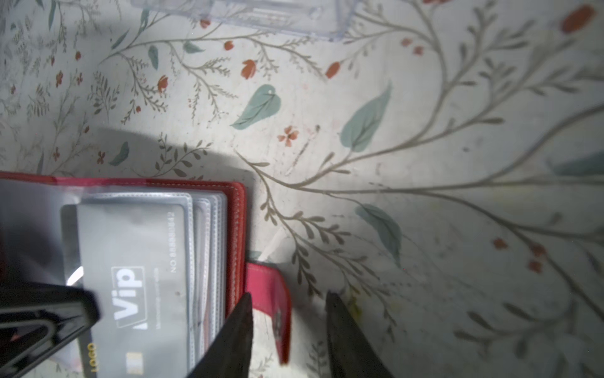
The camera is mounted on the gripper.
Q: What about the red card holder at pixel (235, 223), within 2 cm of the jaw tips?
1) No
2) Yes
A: 1) No
